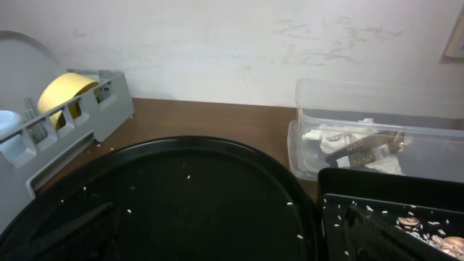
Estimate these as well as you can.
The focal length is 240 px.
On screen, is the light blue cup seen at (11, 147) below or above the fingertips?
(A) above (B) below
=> A
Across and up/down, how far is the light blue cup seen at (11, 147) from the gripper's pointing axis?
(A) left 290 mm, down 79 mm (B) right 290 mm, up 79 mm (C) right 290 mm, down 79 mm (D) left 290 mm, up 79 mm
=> A
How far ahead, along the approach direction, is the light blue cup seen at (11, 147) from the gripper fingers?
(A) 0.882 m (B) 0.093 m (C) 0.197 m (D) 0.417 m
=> C
